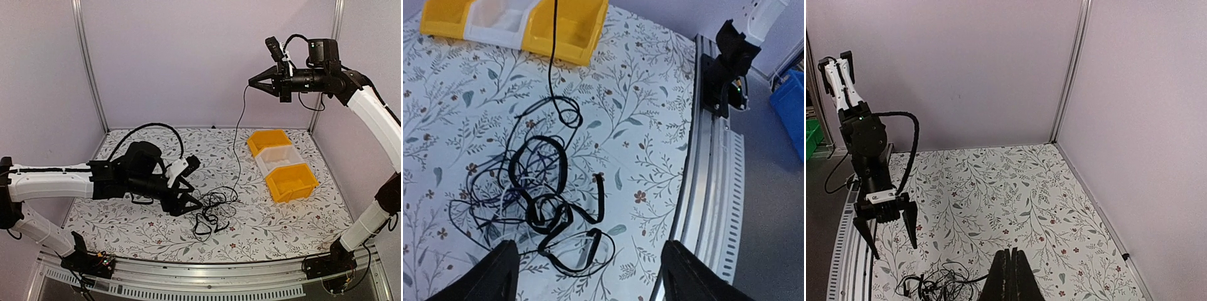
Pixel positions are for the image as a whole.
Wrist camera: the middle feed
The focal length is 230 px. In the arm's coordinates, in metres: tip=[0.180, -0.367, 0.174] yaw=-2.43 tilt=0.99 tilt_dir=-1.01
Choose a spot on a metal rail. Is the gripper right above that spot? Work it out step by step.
Metal rail: pixel (711, 175)
Going straight down, the gripper lands at: (558, 255)
Offset right in the image ≈ 0.242 m
Offset up in the image ≈ 0.114 m
Image right, in the arm's axes = (cos(yaw), sin(yaw)) = (cos(-2.43), sin(-2.43)) = (-0.757, -0.653)
Image up, in the arm's axes = (-sin(yaw), cos(yaw)) = (0.653, -0.757)
Move = offset right × image right + offset up × image up = 0.242 × (-0.757, -0.653) + 0.114 × (0.653, -0.757) = (-0.109, -0.244) m
Target = tip + move = (0.180, -0.367) + (-0.109, -0.244) = (0.071, -0.611) m
Length of the move = √((-0.109)² + (-0.244)²) = 0.267 m
Lined up (within 0.02 m)? 0.267 ≥ 0.02, so no
